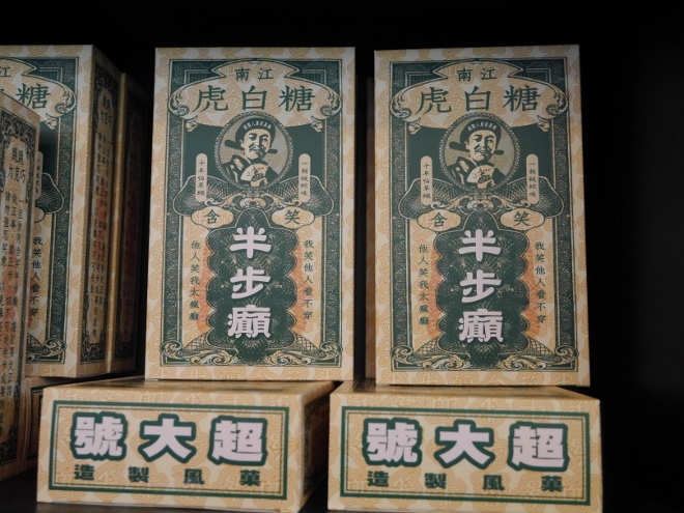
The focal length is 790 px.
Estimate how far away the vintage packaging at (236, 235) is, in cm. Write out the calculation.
Edge pixels: (251, 48), (249, 380)
Real size ≈ 22.3 cm
Size in the image = √((251 − 249)² + (380 − 48)²) = 332 px
Depth = focal length × real size / size in the image = 790 × 22.3 / 332 = 53.1 cm
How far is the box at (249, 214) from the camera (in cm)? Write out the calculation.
Edge pixels: (249, 48), (249, 380)
Real size ≈ 22.3 cm
Size in the image = 380 − 48 = 332 px
Depth = focal length × real size / size in the image = 790 × 22.3 / 332 = 53.1 cm
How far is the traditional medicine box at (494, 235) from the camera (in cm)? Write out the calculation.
Edge pixels: (484, 48), (484, 386)
Real size ≈ 22.3 cm
Size in the image = 386 − 48 = 338 px
Depth = focal length × real size / size in the image = 790 × 22.3 / 338 = 52.1 cm
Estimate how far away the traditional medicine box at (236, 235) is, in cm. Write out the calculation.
Edge pixels: (251, 48), (249, 380)
Real size ≈ 22.3 cm
Size in the image = √((251 − 249)² + (380 − 48)²) = 332 px
Depth = focal length × real size / size in the image = 790 × 22.3 / 332 = 53.1 cm
